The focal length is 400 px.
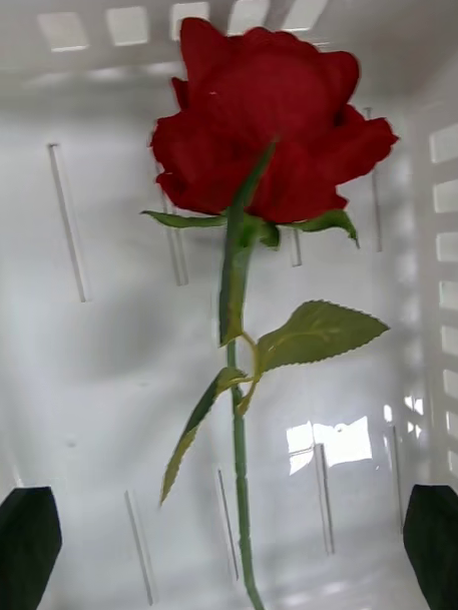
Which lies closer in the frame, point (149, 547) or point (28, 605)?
point (28, 605)

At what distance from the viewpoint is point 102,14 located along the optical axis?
0.140 meters

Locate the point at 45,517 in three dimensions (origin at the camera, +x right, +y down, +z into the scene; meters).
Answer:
(-0.044, 0.051, 0.094)

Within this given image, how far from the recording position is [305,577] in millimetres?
236

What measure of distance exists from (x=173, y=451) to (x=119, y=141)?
0.155 m

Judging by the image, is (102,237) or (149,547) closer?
(102,237)

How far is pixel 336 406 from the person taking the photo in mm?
223

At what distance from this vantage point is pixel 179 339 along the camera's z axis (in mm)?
201

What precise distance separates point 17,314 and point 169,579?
169 mm

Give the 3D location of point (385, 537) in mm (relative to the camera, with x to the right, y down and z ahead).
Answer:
(96, 143, 242)

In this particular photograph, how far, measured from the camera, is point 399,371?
0.744ft

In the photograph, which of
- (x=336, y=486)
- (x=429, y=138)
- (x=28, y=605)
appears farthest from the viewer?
(x=336, y=486)

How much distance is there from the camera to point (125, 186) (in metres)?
0.185

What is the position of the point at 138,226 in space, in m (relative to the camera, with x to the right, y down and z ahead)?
(-0.044, -0.038, 0.189)

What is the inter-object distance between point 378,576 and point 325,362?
14.5 centimetres

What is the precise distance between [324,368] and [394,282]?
0.200 feet

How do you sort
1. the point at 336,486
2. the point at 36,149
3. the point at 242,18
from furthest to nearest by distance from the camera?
the point at 336,486
the point at 36,149
the point at 242,18

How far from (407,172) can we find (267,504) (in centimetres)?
19.8

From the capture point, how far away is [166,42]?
0.532 feet

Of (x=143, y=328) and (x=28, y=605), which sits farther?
(x=143, y=328)

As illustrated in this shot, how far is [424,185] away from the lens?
0.205 meters

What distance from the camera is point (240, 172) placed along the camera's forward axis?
5.30 inches

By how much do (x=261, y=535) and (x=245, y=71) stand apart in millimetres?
232
